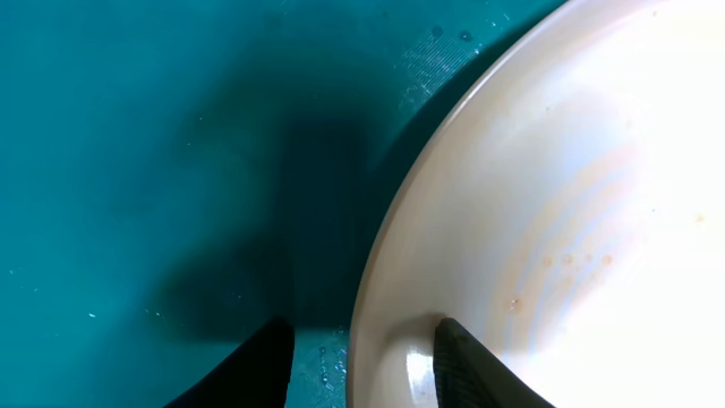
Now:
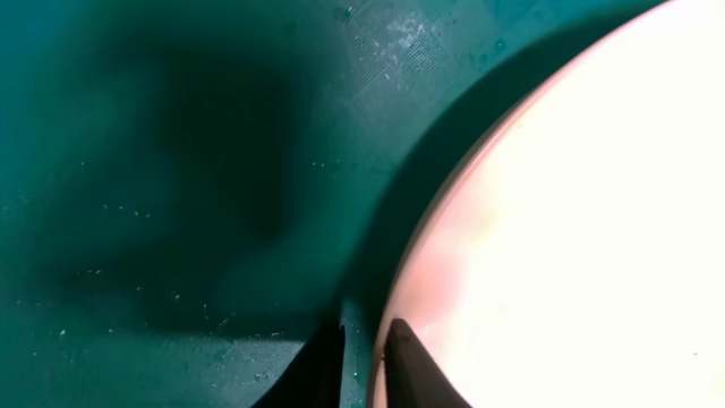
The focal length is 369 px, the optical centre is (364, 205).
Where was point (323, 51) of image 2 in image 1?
[259, 56]
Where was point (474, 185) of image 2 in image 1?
[421, 176]
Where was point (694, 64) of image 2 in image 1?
[673, 30]
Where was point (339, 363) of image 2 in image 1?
on the gripper
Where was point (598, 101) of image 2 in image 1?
[555, 80]
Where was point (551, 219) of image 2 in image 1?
[515, 210]
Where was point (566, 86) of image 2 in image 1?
[514, 67]
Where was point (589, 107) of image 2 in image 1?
[545, 87]
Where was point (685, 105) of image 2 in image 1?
[669, 77]
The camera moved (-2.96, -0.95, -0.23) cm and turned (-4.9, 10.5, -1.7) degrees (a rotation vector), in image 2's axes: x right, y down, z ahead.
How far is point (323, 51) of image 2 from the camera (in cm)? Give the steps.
In image 1: (259, 56)
Lens distortion: small
With the camera's turn undone = (259, 56) rotated by (4.9, -10.5, 1.7) degrees = (180, 0)
Disparity in x = 180 - 323 = -143 px
Pixels from centre = 180 - 364 = -184 px
Depth = (focal length * move right - pixels from centre * move ahead) / disparity = (369 * (-2.96) - (-184) * (-0.23)) / (-143) = (-1092.24 - 42.32) / (-143) = -1134.56 / (-143) = 7.9 cm
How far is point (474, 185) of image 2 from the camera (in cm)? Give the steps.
In image 1: (421, 176)
Lens distortion: small
With the camera's turn undone = (421, 176) rotated by (4.9, -10.5, 1.7) degrees = (354, 145)
Disparity in x = 354 - 474 = -120 px
Pixels from centre = 354 - 364 = -10 px
Depth = (focal length * move right - pixels from centre * move ahead) / disparity = (369 * (-2.96) - (-10) * (-0.23)) / (-120) = (-1092.24 - 2.3) / (-120) = -1094.54 / (-120) = 9.1 cm
